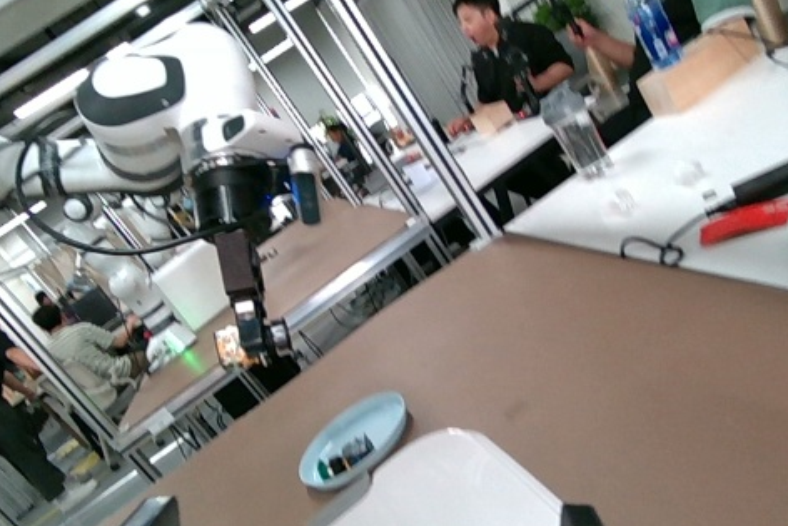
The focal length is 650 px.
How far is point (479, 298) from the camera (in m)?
1.182
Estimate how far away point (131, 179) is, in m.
0.651
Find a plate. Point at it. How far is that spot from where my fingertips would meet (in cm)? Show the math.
Where the fingertips would meet: at (375, 516), depth ≈ 16.4 cm
Plate: at (378, 416), depth ≈ 95.2 cm
Forward = object depth − fingertip depth = 95.2 − 16.4 = 78.8 cm
Right of the fingertips ≈ -4.8 cm
Down from the fingertips ≈ 13.9 cm
Total distance = √(forward² + right² + down²) = √(78.8² + (-4.8)² + 13.9²) = 80.2 cm
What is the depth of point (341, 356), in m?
1.352
